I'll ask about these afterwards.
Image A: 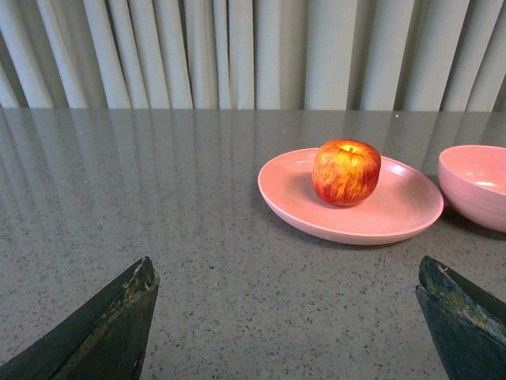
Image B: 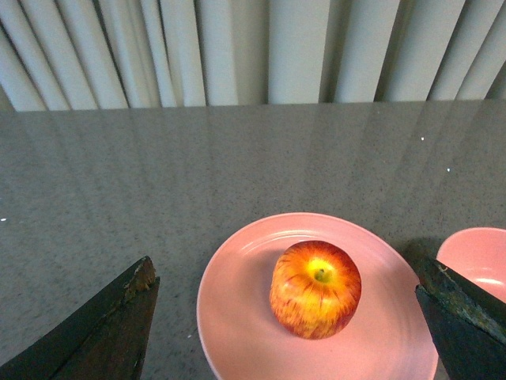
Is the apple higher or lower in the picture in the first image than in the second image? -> higher
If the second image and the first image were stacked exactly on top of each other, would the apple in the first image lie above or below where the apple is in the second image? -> above
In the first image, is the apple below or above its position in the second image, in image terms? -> above
